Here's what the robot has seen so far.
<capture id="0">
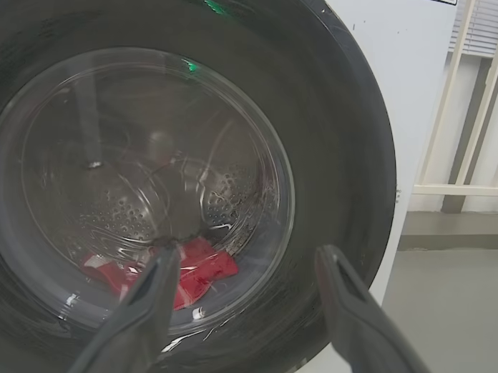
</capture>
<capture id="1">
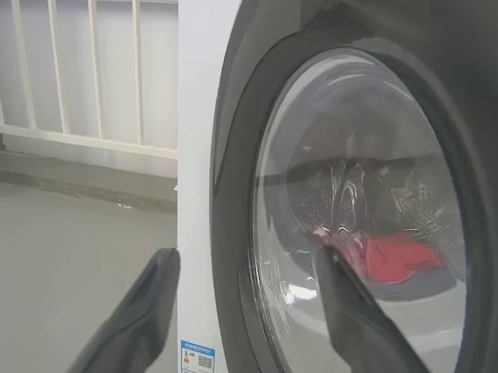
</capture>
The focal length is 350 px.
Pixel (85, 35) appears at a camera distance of 145.3 centimetres.
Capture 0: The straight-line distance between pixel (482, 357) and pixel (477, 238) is 79.7 centimetres.
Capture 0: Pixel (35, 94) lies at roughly 31.5 centimetres from the camera.
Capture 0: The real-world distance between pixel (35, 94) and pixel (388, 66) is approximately 33.5 centimetres.
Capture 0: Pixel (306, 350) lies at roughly 38.3 centimetres from the camera.
